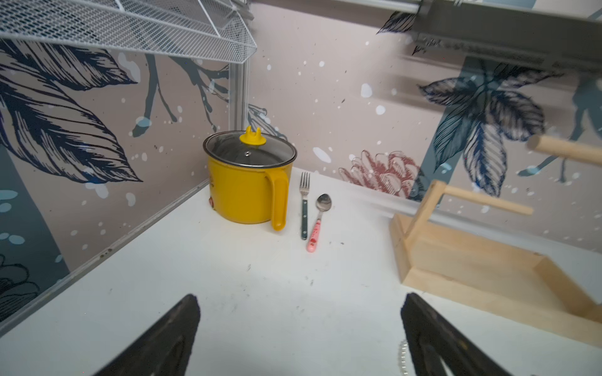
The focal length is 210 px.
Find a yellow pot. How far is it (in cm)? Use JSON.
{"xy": [249, 165], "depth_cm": 33.2}
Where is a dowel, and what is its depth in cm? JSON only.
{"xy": [502, 202], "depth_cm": 32.3}
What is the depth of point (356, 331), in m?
0.271
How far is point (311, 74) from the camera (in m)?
0.571
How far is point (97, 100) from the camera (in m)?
0.301
